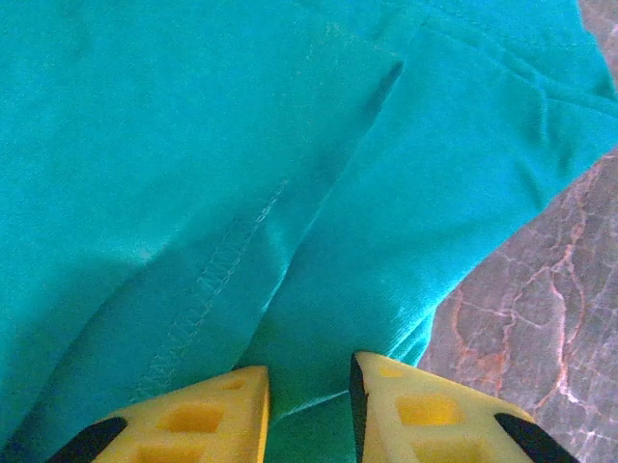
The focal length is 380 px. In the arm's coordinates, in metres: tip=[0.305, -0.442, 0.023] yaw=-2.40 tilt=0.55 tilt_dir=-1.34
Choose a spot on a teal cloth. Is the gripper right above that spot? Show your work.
Teal cloth: at (263, 182)
Spot straight below the gripper: (309, 372)
Gap right in the picture ≈ -0.011 m
Gap up in the picture ≈ 0.046 m
Picture right, in the arm's axes = (cos(yaw), sin(yaw)) = (cos(-2.40), sin(-2.40)) = (-0.737, -0.675)
Picture up, in the arm's axes = (-sin(yaw), cos(yaw)) = (0.675, -0.737)
Move = gap right × picture right + gap up × picture up = -0.011 × (-0.737, -0.675) + 0.046 × (0.675, -0.737) = (0.039, -0.026) m
Goal = tip + move = (0.305, -0.442) + (0.039, -0.026) = (0.344, -0.468) m
Distance to move = √(0.039² + (-0.026)²) = 0.047 m
Lined up (within 0.02 m)? 0.047 ≥ 0.02, so no
